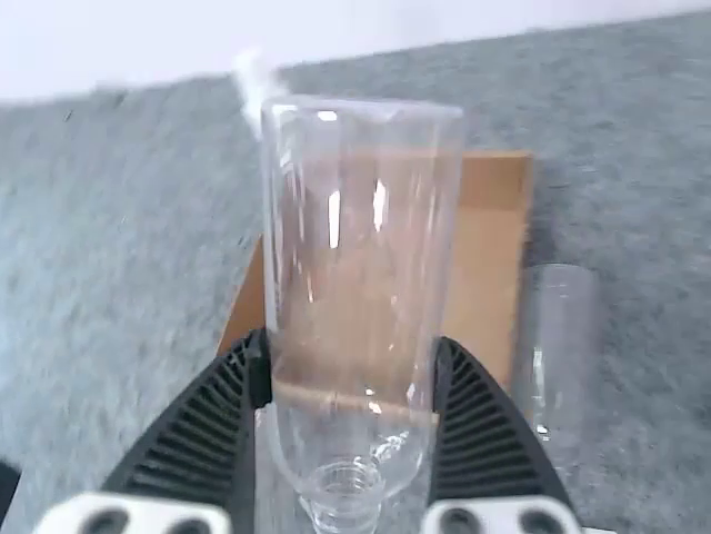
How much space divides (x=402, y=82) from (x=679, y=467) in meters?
0.404

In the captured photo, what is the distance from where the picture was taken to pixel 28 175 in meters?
0.638

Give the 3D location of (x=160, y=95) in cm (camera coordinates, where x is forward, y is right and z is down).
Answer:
(62.6, -25.5, -21.5)

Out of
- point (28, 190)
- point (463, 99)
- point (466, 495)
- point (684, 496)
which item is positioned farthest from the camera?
point (28, 190)

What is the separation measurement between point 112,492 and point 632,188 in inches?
16.24

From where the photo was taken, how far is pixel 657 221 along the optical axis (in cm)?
37.4

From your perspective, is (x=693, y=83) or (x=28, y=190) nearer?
(x=693, y=83)

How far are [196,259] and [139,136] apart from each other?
0.756 ft

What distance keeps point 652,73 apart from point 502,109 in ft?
0.424

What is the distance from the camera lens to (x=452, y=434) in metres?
0.098

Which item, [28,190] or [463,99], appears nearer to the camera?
[463,99]

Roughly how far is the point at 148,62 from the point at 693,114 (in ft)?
1.924

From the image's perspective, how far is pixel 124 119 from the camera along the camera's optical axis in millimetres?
630

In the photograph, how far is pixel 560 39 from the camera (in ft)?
1.564

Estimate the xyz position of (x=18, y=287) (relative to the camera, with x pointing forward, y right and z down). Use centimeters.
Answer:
(53.5, -37.0, 2.1)

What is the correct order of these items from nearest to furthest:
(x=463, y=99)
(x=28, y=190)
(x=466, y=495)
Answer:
1. (x=466, y=495)
2. (x=463, y=99)
3. (x=28, y=190)

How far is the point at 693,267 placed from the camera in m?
0.345

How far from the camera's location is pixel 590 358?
12.25 inches

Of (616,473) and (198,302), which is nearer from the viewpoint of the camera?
(616,473)

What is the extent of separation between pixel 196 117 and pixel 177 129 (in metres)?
0.027

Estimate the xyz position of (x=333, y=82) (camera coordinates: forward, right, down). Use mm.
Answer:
(547, -35, -202)

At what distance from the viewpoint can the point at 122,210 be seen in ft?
1.813

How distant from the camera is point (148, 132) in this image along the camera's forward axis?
0.611 metres
